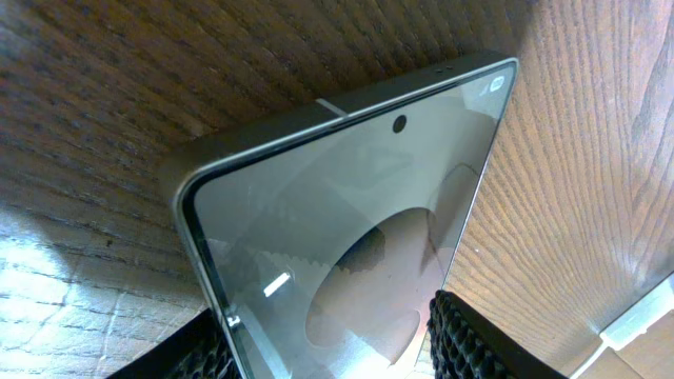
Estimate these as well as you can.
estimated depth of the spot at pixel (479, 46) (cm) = 8.1
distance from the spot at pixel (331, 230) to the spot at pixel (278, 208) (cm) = 1.6
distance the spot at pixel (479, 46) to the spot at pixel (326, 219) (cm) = 5.5
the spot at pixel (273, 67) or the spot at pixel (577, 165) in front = spot at pixel (273, 67)
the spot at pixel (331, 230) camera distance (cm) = 7.6
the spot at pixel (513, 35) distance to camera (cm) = 8.4
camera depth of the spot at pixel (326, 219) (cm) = 7.4
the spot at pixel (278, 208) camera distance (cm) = 6.5
